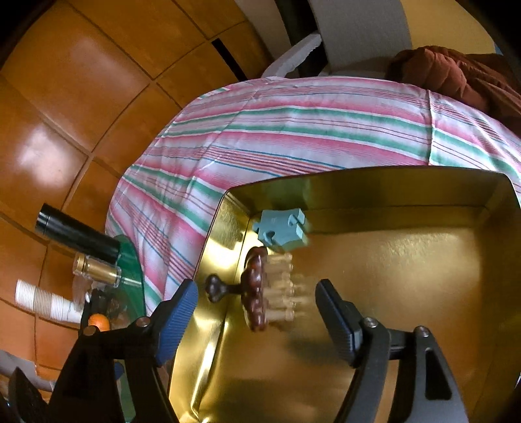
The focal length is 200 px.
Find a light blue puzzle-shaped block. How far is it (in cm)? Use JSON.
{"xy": [281, 229], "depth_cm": 18.2}
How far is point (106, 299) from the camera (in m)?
0.326
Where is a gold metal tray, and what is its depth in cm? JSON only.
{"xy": [407, 276], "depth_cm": 12.1}
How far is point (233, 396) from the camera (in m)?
0.144
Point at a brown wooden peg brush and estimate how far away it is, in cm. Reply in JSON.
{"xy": [257, 290], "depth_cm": 11.7}
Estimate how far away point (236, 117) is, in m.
0.356
